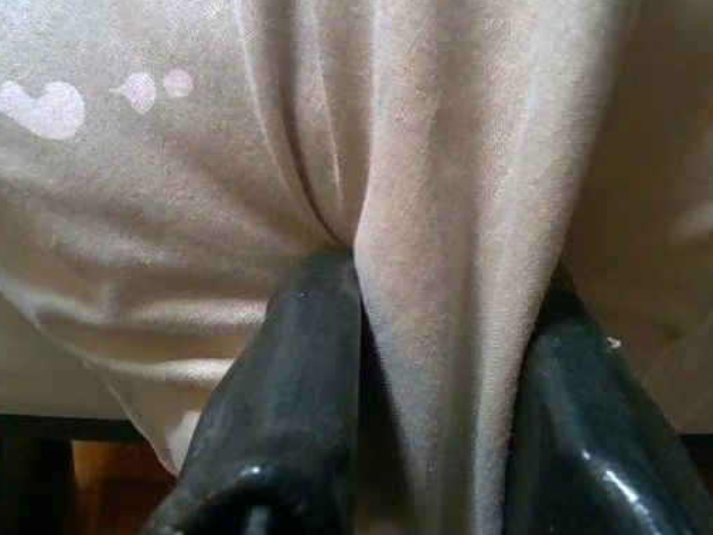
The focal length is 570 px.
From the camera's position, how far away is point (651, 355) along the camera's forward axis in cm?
10.7

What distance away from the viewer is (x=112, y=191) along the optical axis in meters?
0.092

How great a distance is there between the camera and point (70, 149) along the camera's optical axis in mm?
91

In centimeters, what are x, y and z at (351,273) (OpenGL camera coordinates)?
(-0.1, -0.1, -7.8)

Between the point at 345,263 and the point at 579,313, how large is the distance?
0.106 ft

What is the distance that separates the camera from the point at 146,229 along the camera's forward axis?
9.6 centimetres

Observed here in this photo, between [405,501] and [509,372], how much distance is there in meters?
0.025

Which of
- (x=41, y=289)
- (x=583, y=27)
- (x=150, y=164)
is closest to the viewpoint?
(x=583, y=27)

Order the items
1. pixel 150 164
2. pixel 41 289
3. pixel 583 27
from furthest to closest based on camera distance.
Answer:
1. pixel 41 289
2. pixel 150 164
3. pixel 583 27

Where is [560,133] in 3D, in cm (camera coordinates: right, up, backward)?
(2.3, 1.5, -6.1)

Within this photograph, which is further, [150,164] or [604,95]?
[150,164]

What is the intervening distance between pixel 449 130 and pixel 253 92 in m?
0.029

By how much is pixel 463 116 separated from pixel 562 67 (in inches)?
0.50

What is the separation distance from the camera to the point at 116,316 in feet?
0.367

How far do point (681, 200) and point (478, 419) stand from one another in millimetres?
46

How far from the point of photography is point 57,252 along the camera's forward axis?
10.3 centimetres

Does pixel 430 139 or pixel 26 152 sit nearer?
pixel 430 139

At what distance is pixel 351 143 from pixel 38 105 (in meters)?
0.051

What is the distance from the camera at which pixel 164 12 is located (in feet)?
0.269

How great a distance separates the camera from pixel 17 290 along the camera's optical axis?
11.8cm

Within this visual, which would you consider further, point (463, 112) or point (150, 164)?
point (150, 164)

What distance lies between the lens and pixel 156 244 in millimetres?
98

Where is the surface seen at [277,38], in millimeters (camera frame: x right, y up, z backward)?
(-11, 31, -75)
